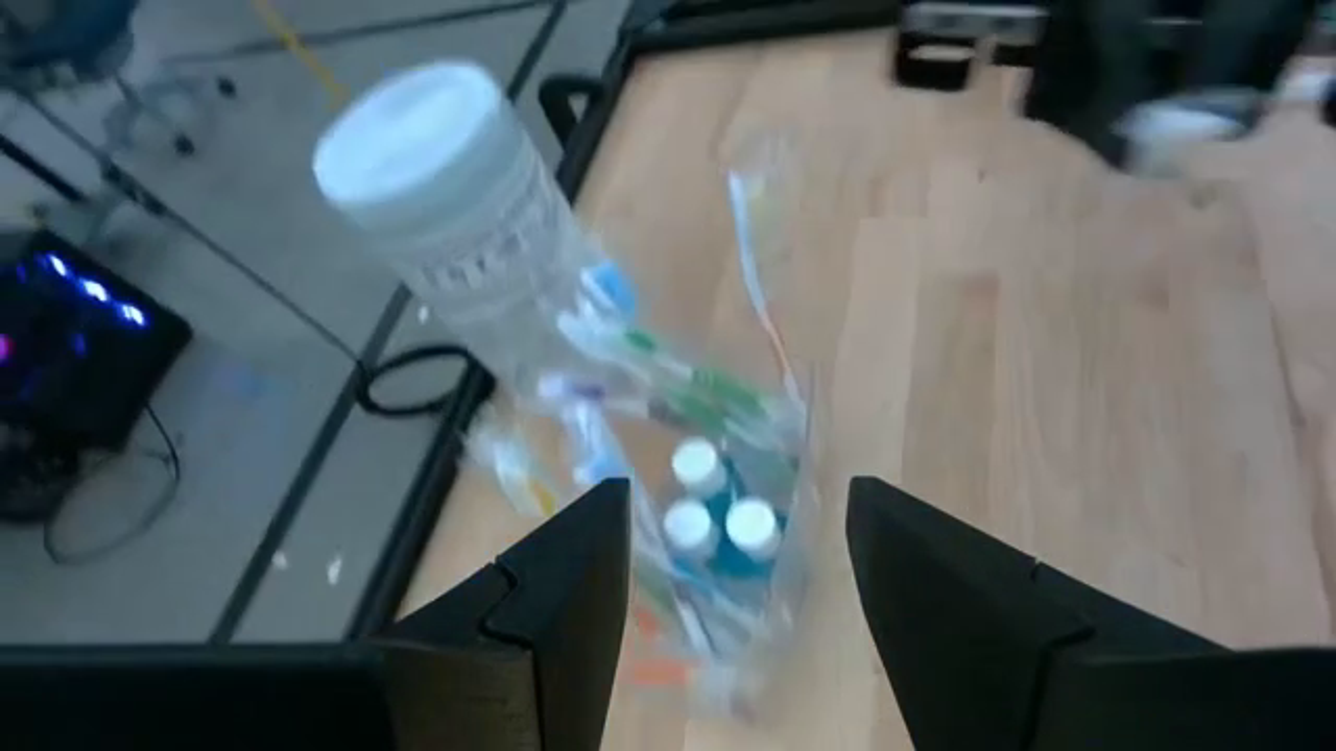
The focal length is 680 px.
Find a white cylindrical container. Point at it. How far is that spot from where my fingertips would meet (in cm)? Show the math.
Where the fingertips would meet: at (735, 500), depth ≈ 11.0 cm
White cylindrical container: at (428, 167), depth ≈ 31.6 cm
Forward = object depth - fingertip depth = 31.6 - 11.0 = 20.6 cm
Right of the fingertips ≈ -12.5 cm
Down from the fingertips ≈ -12.0 cm
Distance = √(forward² + right² + down²) = √(20.6² + (-12.5)² + (-12.0)²) = 26.9 cm
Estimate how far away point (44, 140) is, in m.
2.801
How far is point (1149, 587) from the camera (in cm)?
32.2
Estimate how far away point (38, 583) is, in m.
1.816
